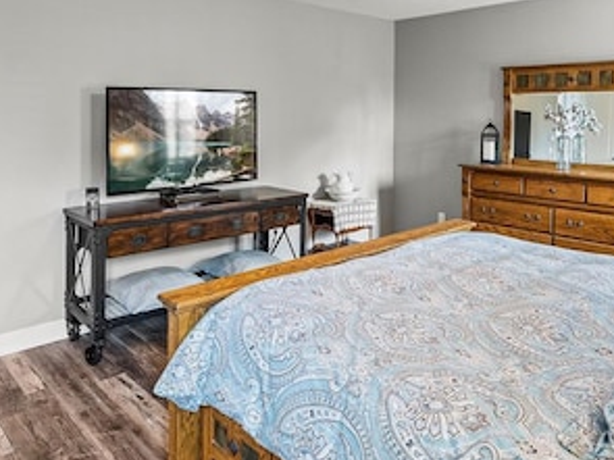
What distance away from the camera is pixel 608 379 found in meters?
1.54

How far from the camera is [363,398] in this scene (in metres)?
1.53

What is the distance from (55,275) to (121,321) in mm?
559

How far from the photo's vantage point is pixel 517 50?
16.3 feet

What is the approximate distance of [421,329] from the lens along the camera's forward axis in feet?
6.05

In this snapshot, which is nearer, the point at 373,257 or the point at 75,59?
the point at 373,257

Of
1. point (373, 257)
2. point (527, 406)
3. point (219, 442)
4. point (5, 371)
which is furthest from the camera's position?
point (5, 371)

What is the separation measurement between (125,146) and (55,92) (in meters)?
0.60

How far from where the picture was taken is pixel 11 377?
11.1 ft

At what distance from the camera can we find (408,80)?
234 inches

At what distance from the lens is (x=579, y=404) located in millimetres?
1419

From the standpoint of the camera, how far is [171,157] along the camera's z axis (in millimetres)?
4028

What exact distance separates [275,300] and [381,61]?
459 cm

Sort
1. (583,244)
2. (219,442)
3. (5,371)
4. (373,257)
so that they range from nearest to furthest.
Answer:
1. (219,442)
2. (373,257)
3. (5,371)
4. (583,244)

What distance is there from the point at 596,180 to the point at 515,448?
141 inches

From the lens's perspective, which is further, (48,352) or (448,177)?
(448,177)

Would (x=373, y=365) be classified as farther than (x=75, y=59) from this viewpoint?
No

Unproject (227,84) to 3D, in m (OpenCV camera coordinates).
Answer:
(-0.69, -1.30, 4.56)

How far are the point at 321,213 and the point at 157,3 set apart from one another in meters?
2.44

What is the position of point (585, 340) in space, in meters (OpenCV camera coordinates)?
(0.87, 0.32, 1.82)

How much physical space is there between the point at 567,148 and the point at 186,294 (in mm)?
3933

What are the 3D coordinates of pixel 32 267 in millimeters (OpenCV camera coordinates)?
(-1861, 214, 3736)

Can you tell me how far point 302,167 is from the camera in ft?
17.6
